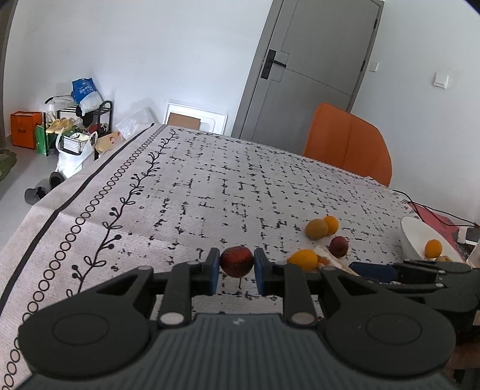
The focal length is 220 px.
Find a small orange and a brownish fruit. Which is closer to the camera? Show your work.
Small orange: pixel (332, 222), depth: about 26.6 cm
Brownish fruit: pixel (235, 259), depth: about 13.3 cm
Comparison: 13.3 < 26.6
Closer: brownish fruit
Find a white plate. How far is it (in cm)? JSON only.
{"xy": [415, 233], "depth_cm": 32.0}
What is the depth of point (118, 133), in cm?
150.5
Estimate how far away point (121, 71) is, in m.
1.342
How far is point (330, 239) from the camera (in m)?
0.269
